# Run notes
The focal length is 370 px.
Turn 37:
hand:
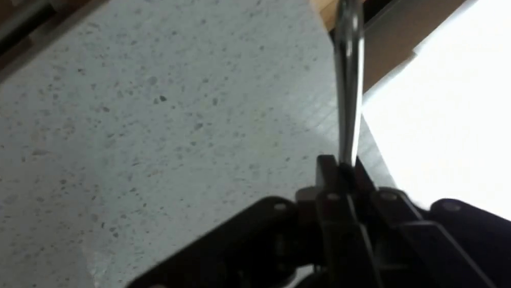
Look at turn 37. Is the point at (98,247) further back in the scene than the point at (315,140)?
No.
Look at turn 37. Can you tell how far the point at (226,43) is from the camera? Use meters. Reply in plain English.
The point at (226,43) lies at roughly 0.224 m from the camera.
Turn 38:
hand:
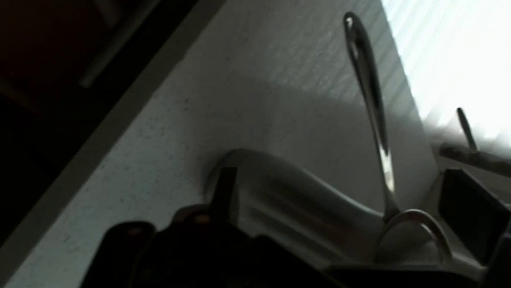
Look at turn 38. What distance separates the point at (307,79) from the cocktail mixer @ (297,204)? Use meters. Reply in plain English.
Going straight from the point at (307,79) to the cocktail mixer @ (297,204) covers 0.146 m.
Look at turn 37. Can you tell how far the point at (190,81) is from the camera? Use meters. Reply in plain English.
The z-distance from the camera to the point at (190,81) is 0.224 m.
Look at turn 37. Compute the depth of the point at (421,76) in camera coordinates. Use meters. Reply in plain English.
Relative to the camera, the point at (421,76) sits at a depth of 1.134 m.
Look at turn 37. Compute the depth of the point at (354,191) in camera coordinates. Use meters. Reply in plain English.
The distance between the lens and the point at (354,191) is 0.140 m.
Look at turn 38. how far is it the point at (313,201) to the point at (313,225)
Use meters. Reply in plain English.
The distance of the point at (313,201) from the point at (313,225) is about 0.019 m.
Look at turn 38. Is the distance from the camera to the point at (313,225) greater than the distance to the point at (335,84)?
No.
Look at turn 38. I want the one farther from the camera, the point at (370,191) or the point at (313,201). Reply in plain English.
As for the point at (370,191) and the point at (313,201), the farther away is the point at (370,191).
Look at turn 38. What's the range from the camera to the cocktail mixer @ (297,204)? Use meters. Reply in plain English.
The distance from the camera to the cocktail mixer @ (297,204) is 0.303 m.
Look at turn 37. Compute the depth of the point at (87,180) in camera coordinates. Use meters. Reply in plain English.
The z-distance from the camera to the point at (87,180) is 0.221 m.
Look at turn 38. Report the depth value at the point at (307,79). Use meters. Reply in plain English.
From the lens, the point at (307,79) is about 0.388 m away.
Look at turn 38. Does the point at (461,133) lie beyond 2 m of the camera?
No.
